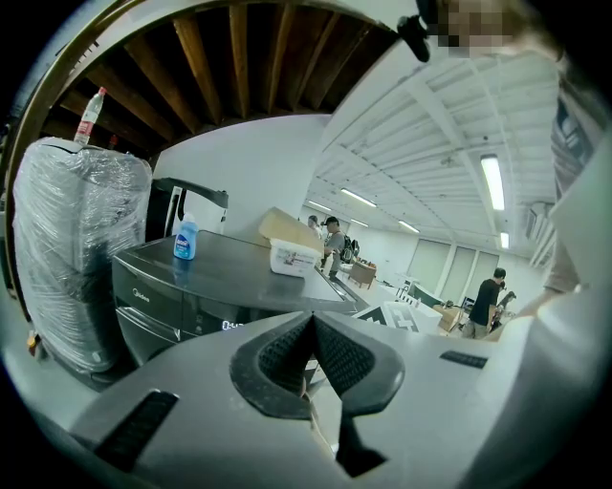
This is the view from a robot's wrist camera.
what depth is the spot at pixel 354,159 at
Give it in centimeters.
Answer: Close to 230.7 centimeters.
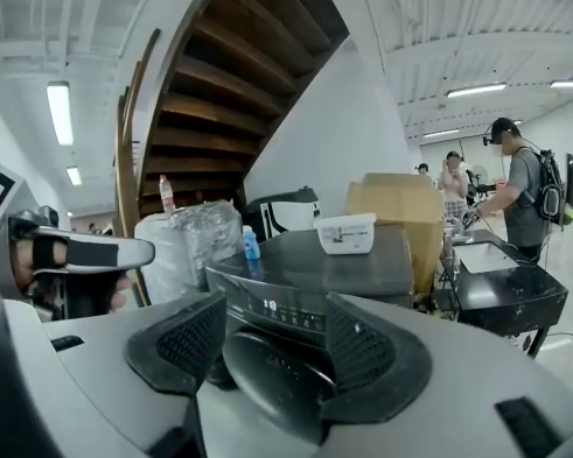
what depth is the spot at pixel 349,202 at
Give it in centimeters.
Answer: Close to 101.0 centimeters.
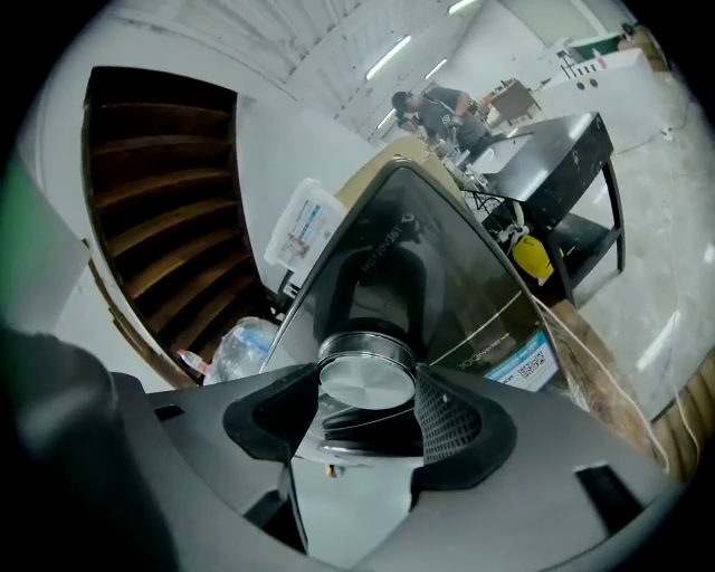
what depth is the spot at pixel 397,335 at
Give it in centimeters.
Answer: Close to 10.1 centimeters.
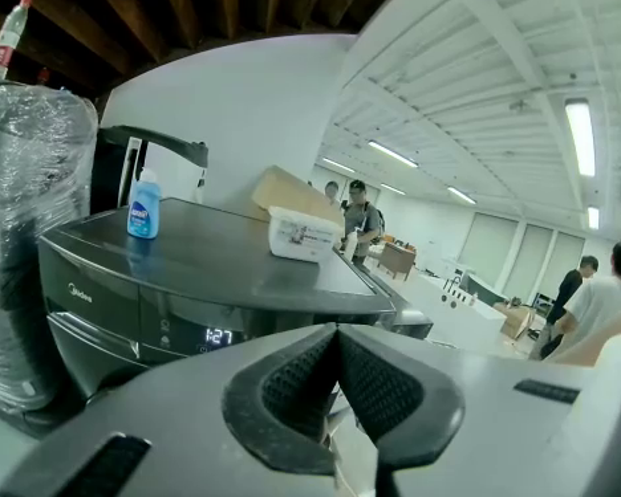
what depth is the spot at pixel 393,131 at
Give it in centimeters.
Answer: Close to 290.3 centimeters.
